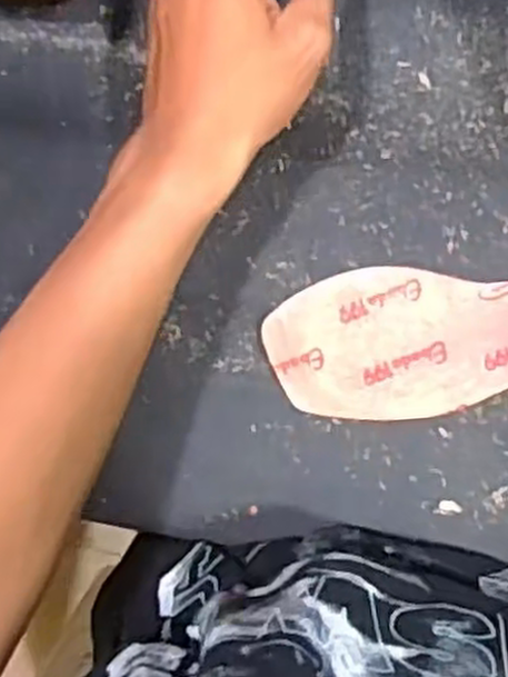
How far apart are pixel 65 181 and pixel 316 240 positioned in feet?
0.498

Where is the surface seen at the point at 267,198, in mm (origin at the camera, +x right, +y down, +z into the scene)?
(8, -79, 490)

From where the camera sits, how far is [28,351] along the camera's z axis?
0.356 meters

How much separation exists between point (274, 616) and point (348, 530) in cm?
13.7

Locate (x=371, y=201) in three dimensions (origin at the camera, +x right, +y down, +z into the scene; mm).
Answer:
(66, -77, 482)

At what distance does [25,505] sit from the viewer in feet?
1.164

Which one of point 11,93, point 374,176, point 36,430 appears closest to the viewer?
point 36,430

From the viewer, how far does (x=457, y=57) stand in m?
0.494

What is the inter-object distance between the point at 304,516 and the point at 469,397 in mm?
117

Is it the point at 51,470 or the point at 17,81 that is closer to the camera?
the point at 51,470

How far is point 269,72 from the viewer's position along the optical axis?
14.54 inches

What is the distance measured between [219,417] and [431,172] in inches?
7.29

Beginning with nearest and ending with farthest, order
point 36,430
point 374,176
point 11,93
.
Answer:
point 36,430, point 374,176, point 11,93

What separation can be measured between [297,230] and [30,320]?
7.13 inches

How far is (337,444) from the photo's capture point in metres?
0.499

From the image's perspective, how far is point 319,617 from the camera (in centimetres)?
34.6

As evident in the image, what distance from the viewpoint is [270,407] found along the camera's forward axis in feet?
1.645

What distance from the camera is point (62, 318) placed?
0.358m

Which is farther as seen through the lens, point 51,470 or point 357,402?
point 357,402

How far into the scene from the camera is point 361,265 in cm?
48.5

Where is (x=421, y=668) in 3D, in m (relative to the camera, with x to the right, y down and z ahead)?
(0.066, 0.129, 0.347)

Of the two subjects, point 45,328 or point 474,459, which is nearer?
point 45,328

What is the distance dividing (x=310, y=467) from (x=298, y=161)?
0.174m
